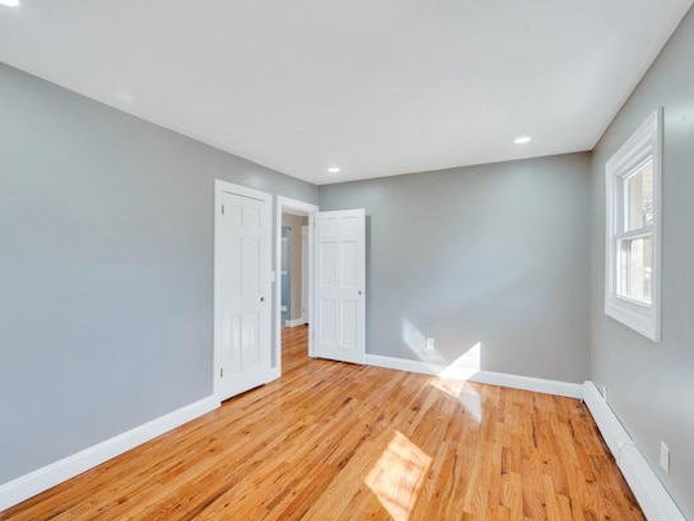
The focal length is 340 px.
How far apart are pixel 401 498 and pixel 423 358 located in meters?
2.25

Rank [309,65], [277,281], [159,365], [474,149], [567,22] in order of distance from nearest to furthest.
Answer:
[567,22] → [309,65] → [159,365] → [474,149] → [277,281]

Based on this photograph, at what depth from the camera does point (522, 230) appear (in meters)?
3.59

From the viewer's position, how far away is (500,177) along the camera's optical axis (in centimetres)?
369

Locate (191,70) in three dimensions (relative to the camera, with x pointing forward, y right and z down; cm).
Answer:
(191, -89, -109)

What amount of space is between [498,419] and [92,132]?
12.4 ft

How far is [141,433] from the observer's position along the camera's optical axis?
2435 mm

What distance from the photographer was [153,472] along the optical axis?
211 centimetres

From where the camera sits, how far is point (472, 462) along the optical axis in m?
2.27

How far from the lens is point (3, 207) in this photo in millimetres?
1793

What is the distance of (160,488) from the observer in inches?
77.1

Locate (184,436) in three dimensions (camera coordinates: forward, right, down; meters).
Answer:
(2.56, -1.27, 1.37)

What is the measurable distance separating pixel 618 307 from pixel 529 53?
6.04 ft

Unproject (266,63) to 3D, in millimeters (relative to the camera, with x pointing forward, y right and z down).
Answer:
(1853, -447, -1088)

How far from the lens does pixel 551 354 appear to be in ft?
11.4

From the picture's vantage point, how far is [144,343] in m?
2.50

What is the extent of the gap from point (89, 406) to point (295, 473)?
1.42 metres

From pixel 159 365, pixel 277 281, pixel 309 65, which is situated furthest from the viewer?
pixel 277 281

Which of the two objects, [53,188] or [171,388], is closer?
[53,188]

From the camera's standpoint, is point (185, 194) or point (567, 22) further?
point (185, 194)

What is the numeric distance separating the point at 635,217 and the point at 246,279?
3323mm

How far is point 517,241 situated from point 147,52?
3.51m

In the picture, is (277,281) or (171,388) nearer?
(171,388)
